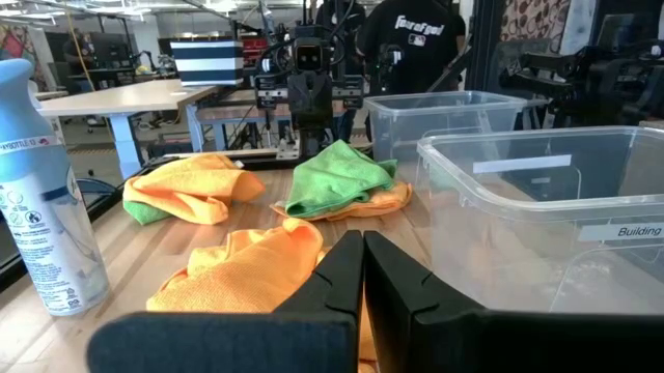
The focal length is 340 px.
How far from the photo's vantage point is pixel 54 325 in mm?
329

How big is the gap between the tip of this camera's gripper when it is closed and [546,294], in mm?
196

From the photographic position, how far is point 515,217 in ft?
0.650

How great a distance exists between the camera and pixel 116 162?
3.467m

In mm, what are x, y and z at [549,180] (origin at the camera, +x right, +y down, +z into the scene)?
(243, -10, 378)

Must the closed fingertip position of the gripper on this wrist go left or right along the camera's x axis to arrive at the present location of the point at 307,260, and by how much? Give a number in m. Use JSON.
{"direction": "left", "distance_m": 0.040}

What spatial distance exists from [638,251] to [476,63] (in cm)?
57.9

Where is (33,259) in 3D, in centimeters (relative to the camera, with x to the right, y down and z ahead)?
(-28.4, 6.6, 31.4)

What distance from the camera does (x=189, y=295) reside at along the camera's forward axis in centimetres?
26.6

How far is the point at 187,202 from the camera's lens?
0.527 m

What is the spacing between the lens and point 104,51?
12.128 feet

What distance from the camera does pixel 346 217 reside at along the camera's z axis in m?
0.516

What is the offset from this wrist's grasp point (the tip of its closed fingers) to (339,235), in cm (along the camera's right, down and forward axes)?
(-0.3, 4.5, 36.0)

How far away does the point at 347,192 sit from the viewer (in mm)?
487

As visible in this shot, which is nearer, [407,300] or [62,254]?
[407,300]

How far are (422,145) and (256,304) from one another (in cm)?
21.3

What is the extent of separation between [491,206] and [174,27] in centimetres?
445.1

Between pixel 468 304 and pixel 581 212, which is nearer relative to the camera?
pixel 468 304

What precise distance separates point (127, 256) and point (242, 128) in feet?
5.598

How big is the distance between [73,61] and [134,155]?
2.981m

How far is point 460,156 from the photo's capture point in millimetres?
360

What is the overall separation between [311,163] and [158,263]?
26.2cm

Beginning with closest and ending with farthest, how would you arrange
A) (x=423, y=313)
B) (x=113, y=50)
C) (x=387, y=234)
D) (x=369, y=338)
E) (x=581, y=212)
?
1. (x=423, y=313)
2. (x=581, y=212)
3. (x=369, y=338)
4. (x=387, y=234)
5. (x=113, y=50)

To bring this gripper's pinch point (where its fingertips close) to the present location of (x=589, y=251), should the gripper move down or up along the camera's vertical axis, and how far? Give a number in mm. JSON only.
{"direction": "down", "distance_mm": 21}

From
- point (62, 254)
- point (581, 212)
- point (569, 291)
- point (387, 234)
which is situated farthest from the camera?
point (387, 234)

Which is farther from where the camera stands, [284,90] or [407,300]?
[284,90]

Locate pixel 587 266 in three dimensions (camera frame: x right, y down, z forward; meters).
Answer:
(0.169, 0.052, 0.222)
